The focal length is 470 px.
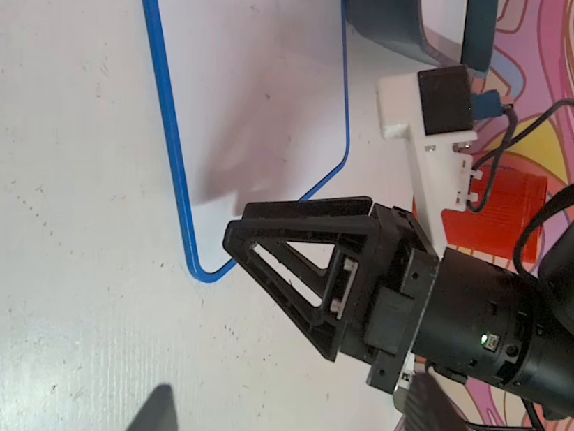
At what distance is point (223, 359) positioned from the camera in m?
0.32

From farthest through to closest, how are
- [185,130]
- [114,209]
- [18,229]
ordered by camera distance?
[185,130], [114,209], [18,229]

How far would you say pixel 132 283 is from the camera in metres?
0.24

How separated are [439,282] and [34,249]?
192mm

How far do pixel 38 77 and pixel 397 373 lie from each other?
0.667ft

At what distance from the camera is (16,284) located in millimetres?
190

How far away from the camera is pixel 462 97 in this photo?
0.23 metres

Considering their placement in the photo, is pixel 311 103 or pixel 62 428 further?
pixel 311 103

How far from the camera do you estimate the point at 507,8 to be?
0.65 metres

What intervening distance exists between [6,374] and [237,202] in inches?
5.97

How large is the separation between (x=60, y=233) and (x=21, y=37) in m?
0.08

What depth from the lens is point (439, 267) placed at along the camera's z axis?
252mm

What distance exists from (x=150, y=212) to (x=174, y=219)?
19 millimetres

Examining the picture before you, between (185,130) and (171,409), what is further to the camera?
(185,130)

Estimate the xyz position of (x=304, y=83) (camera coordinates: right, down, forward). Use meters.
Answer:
(0.013, -0.096, 0.349)

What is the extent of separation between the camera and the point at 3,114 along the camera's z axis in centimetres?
16.9

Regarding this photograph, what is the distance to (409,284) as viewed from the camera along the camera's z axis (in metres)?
0.23

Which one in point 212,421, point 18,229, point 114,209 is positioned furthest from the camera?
point 212,421

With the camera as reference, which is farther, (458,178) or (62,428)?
(458,178)

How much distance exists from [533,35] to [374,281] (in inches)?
22.57

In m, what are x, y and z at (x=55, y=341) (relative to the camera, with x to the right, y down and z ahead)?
(-0.101, 0.050, 0.210)

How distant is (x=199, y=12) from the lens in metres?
0.24

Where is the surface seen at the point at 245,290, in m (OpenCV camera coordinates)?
(-0.029, 0.046, 0.332)
